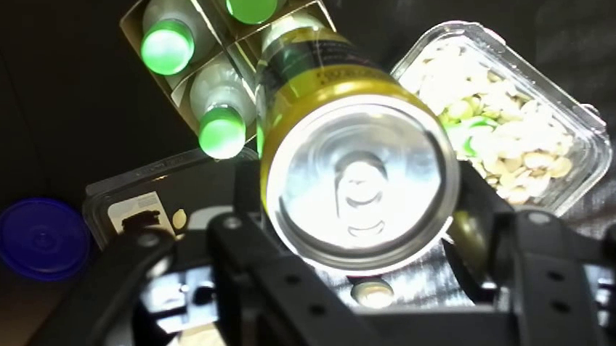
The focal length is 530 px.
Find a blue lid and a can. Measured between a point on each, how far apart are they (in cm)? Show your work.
Blue lid: at (42, 236), depth ≈ 50.9 cm
Can: at (359, 166), depth ≈ 14.8 cm
Difference across the image ≈ 25.1 cm
Depth difference = 50.9 - 14.8 = 36.1 cm
Total distance = √(difference across the image² + depth difference²) = √(25.1² + 36.1²) = 44.0 cm
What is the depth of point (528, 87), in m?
0.39
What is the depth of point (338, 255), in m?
0.16
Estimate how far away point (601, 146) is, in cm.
39.8
